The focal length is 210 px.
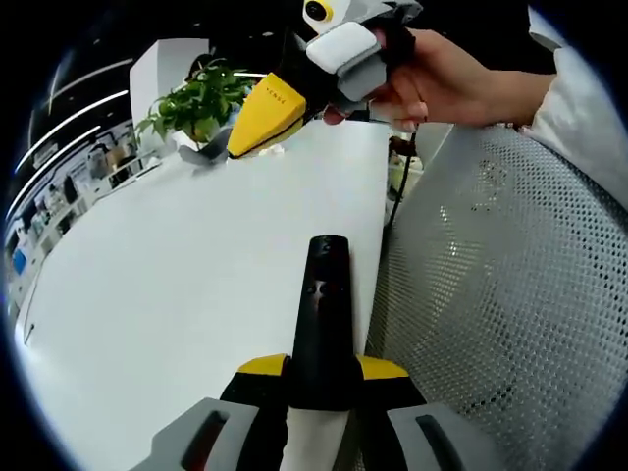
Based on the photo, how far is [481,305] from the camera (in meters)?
0.090

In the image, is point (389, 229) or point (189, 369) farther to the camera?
point (389, 229)

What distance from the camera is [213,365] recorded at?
118mm

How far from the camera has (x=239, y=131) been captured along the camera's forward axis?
0.088 m

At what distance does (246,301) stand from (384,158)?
451 mm

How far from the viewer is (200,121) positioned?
0.410 m

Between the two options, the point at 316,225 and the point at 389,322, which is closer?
the point at 389,322

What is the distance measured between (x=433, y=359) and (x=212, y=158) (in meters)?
0.632

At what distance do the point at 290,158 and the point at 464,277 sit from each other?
44.5 centimetres

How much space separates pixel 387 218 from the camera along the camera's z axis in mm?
260

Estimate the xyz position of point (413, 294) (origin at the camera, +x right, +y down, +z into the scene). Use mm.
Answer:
(72, 35, 154)

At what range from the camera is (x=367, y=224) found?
0.242 metres

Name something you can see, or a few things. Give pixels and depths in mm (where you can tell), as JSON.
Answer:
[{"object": "grey mesh chair", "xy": [510, 294]}, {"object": "slim black plastic bar", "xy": [324, 324], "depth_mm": 118}, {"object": "green potted plant", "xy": [196, 103], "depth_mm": 372}]

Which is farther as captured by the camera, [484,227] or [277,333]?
[277,333]

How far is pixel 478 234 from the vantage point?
0.106 meters

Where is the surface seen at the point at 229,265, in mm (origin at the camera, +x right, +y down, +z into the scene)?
(-96, 14, 194)

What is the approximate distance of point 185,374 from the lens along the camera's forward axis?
0.109 metres

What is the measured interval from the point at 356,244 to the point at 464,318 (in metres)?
0.134
